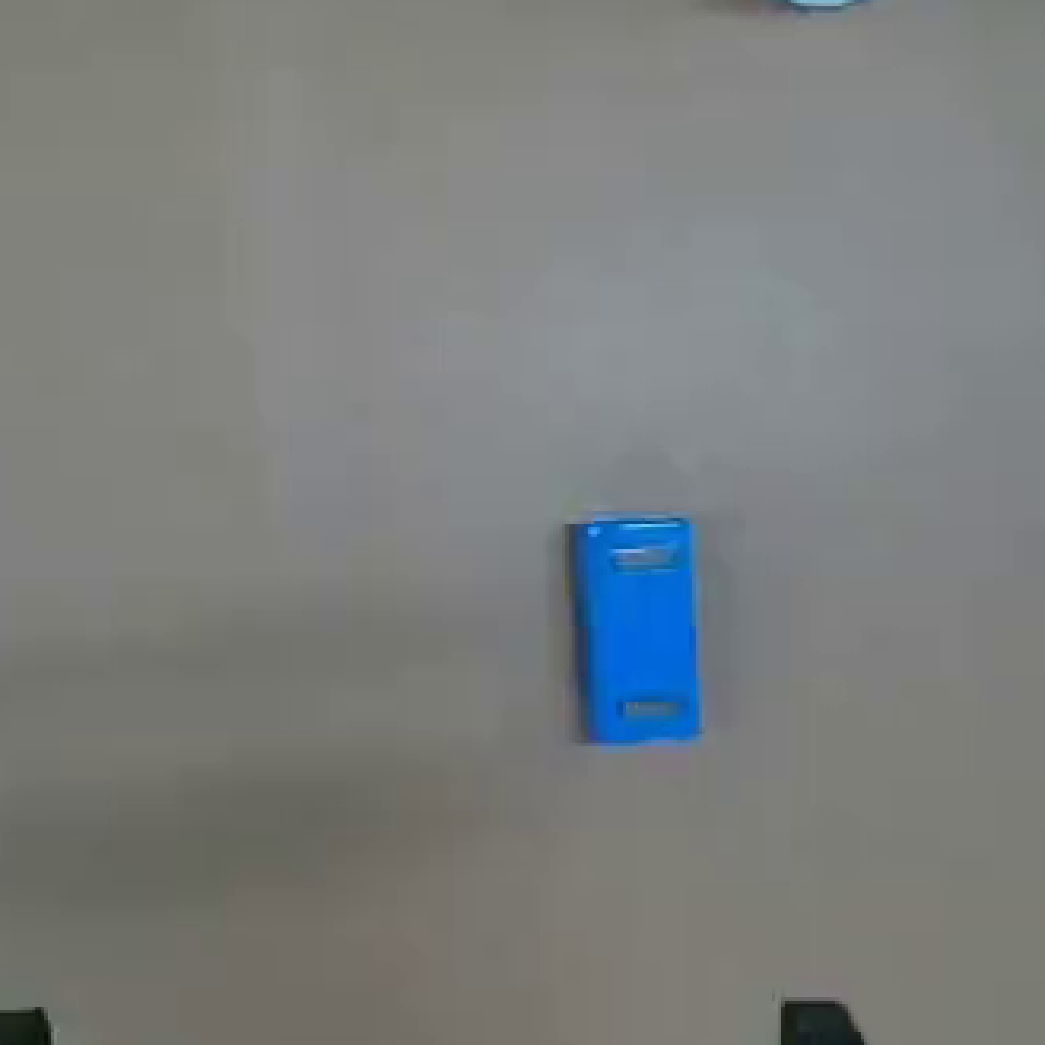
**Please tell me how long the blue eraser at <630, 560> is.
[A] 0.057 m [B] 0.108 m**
[B] 0.108 m

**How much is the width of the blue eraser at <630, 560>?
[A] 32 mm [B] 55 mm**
[B] 55 mm

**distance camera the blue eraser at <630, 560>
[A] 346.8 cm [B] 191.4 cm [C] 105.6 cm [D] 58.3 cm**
[D] 58.3 cm

